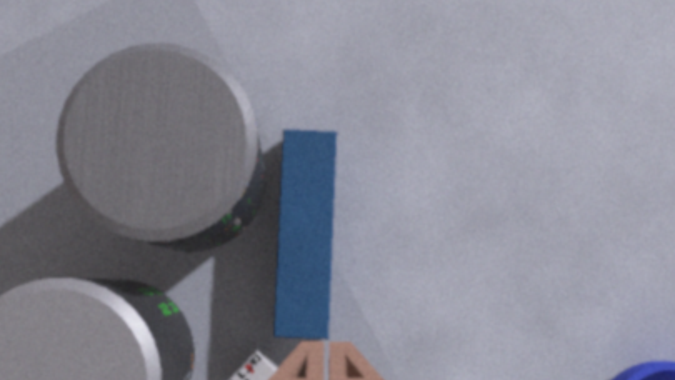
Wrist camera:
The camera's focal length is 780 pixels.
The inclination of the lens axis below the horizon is 82°.
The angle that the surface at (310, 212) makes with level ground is 0°.
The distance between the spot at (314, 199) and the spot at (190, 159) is 0.10 m.
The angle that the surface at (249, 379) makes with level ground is 1°.
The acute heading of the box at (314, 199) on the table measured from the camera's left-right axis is 88°.
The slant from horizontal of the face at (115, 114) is 0°.
